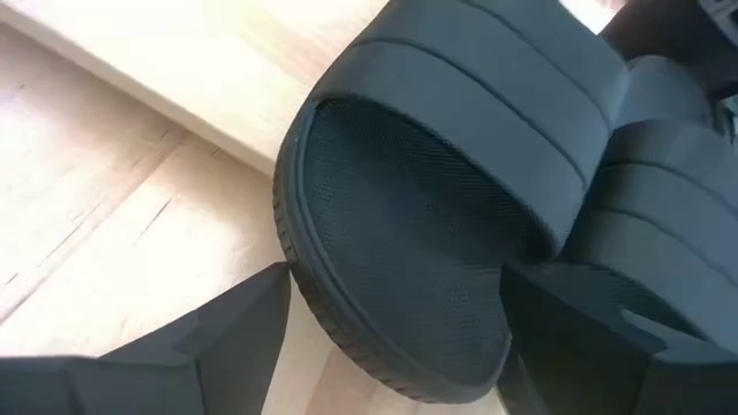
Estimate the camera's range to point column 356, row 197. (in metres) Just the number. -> 0.118
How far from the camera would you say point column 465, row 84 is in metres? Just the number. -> 0.105
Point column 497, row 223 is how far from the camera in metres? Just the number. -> 0.126
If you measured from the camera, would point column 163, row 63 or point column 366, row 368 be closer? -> point column 366, row 368
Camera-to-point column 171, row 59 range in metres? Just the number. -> 0.137
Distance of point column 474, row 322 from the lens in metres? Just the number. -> 0.121
